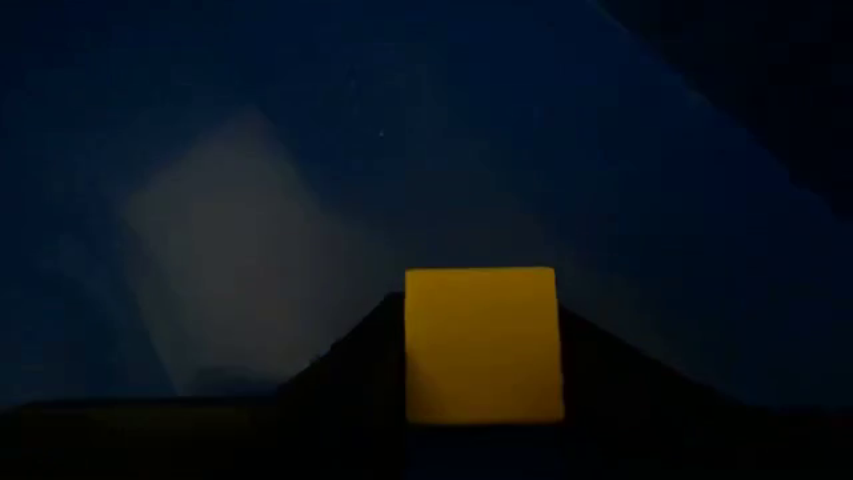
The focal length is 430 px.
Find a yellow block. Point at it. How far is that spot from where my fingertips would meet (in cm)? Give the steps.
Where the fingertips would meet: at (471, 315), depth ≈ 10.9 cm
Yellow block: at (484, 379), depth ≈ 8.6 cm
Ahead = object depth - fingertip depth = 8.6 - 10.9 = -2.3 cm
Right of the fingertips ≈ 0.0 cm
Down from the fingertips ≈ 0.9 cm
Distance = √(ahead² + right² + down²) = √((-2.3)² + 0.0² + 0.9²) = 2.5 cm
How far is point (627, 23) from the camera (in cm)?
13.1
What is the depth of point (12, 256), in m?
0.110
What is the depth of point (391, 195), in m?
0.114
